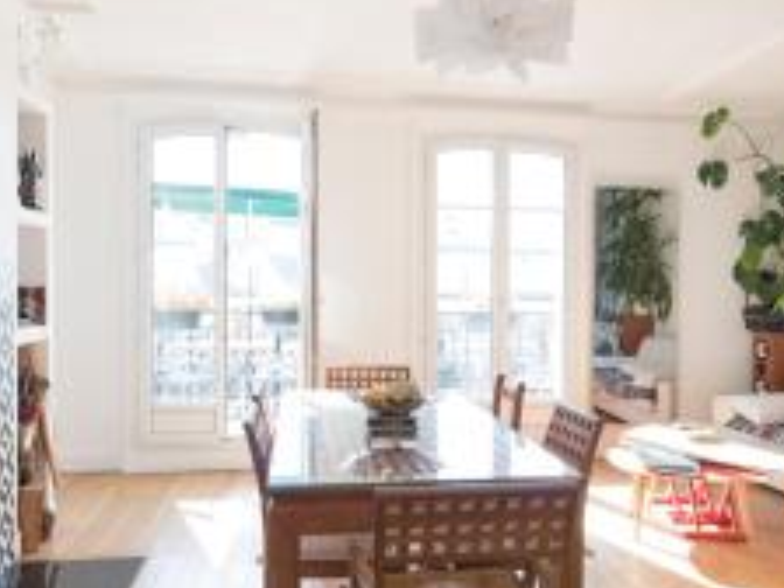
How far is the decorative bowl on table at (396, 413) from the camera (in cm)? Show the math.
Opposite edges: (392, 380), (392, 440)
Actual size ≈ 22.5 cm
Size in pixels = 440 - 380 = 60 px
Focal length ≈ 860 px
Distance = focal length × actual size / size in pixels = 860 × 22.5 / 60 = 322.5 cm
